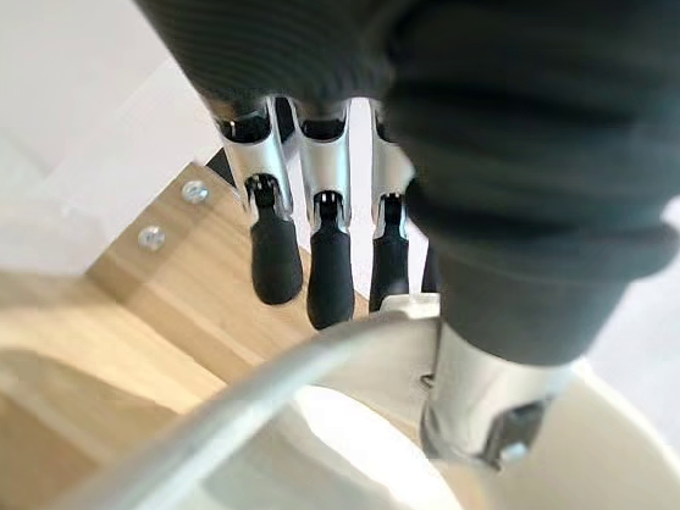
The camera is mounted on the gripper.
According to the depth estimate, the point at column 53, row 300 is 9.6 centimeters from the camera.
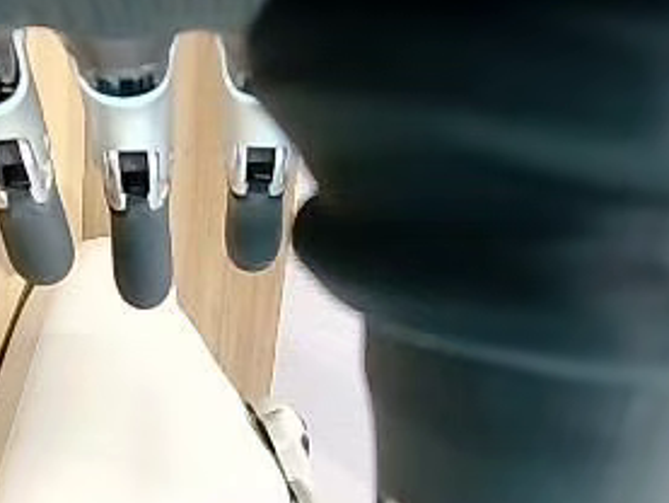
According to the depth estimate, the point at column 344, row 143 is 5.3 centimeters from the camera.
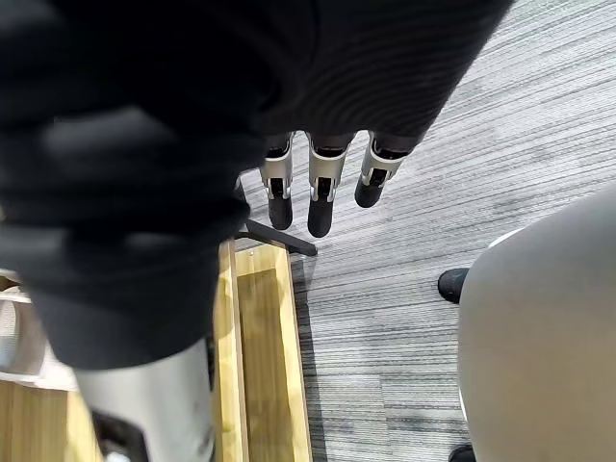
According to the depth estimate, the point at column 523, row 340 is 13.7 centimeters from the camera.
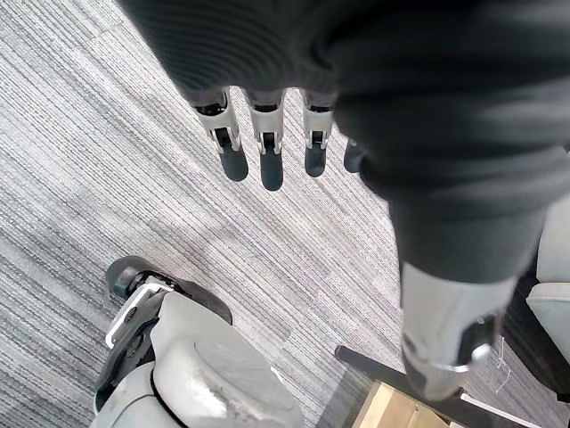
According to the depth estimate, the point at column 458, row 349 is 6.5 centimeters from the camera.
